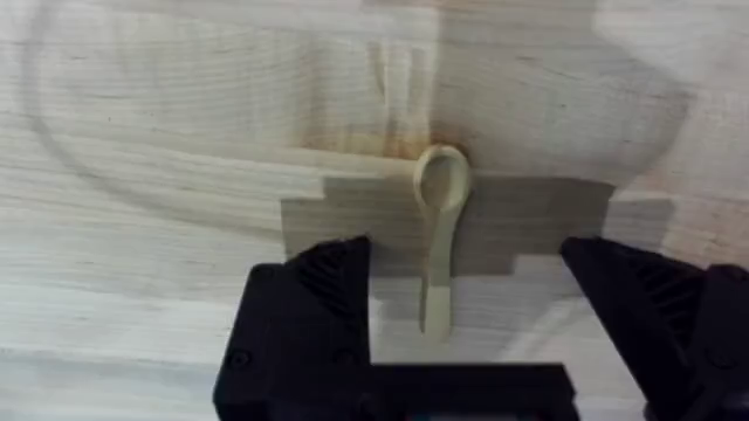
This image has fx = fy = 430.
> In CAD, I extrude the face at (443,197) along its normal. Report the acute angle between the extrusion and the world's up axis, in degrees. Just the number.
4
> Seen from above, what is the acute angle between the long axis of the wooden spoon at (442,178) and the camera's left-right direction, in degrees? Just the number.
85
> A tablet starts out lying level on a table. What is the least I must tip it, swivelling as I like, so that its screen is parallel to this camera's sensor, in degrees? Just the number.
27
